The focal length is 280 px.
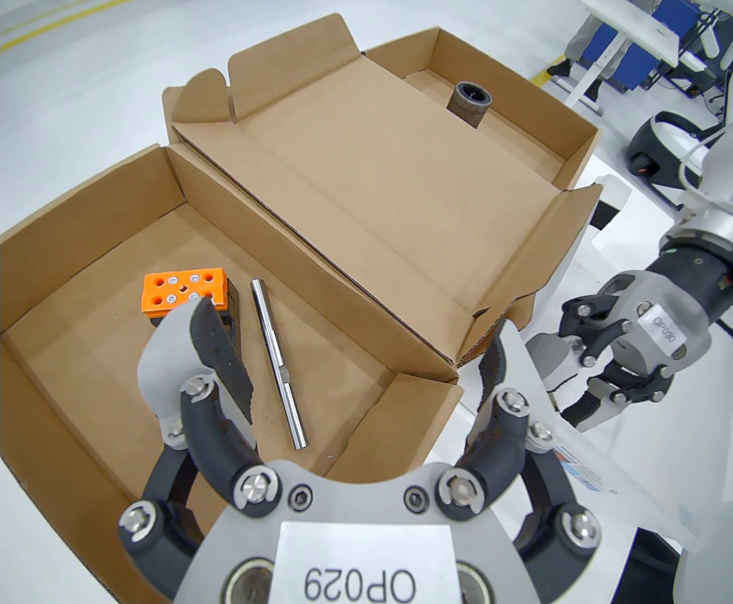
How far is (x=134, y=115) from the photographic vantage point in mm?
1204

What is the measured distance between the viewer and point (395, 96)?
0.322 m

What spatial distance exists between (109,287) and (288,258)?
0.167 meters

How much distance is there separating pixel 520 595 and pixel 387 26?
2.849 metres

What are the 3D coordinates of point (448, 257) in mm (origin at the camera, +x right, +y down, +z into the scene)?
(88, -46, 251)

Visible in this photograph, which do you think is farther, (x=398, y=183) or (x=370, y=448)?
(x=398, y=183)

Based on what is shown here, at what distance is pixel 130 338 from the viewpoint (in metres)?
0.225

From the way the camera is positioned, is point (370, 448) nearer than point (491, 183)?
Yes

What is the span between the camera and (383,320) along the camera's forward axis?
0.205m

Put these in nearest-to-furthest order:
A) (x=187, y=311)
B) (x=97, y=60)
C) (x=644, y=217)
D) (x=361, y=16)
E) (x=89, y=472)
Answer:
1. (x=187, y=311)
2. (x=89, y=472)
3. (x=644, y=217)
4. (x=97, y=60)
5. (x=361, y=16)

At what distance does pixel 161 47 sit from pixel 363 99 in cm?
200.3

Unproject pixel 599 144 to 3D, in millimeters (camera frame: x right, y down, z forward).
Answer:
(1723, -1138, 1772)

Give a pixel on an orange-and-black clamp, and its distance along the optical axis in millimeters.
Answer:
[181, 290], 200 millimeters

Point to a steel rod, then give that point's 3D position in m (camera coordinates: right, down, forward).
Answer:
[276, 364], at (-0.063, 0.047, 0.227)

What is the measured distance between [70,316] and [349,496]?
293 mm

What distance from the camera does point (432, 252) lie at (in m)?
0.251

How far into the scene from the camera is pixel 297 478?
0.063 meters

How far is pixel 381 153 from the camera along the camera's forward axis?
0.286 meters

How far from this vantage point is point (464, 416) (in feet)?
0.819
